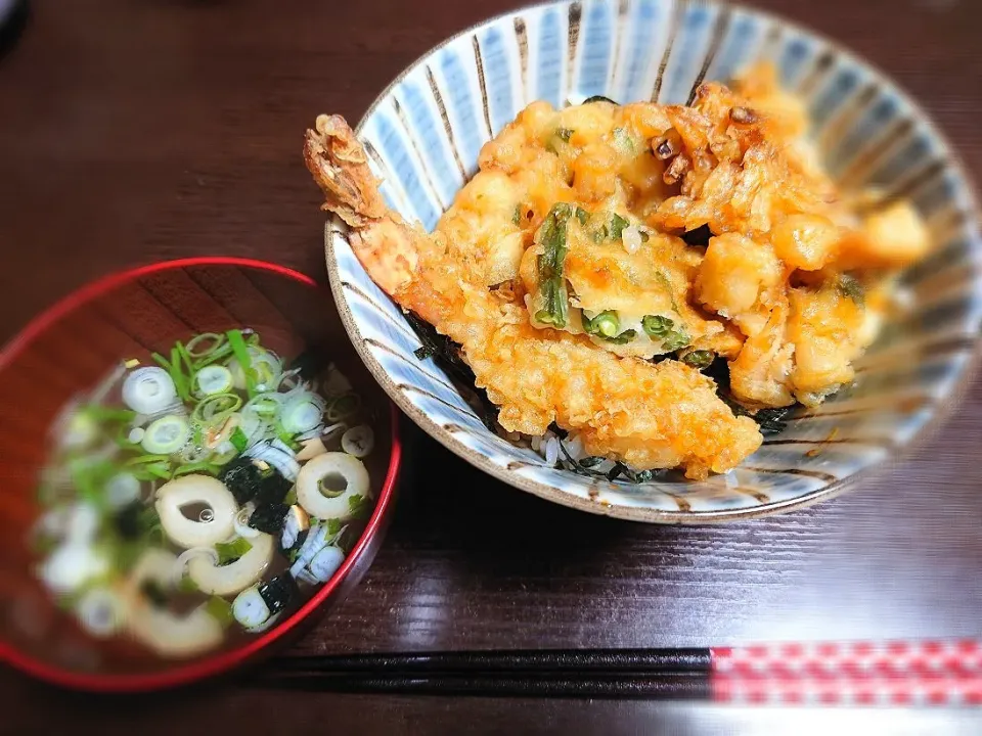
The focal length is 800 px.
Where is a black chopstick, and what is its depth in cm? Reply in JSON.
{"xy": [501, 685], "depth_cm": 22.2}
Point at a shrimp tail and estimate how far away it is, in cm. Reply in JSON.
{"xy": [361, 204], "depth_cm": 21.6}
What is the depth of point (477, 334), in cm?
22.0
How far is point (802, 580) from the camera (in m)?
0.240
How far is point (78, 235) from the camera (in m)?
0.303
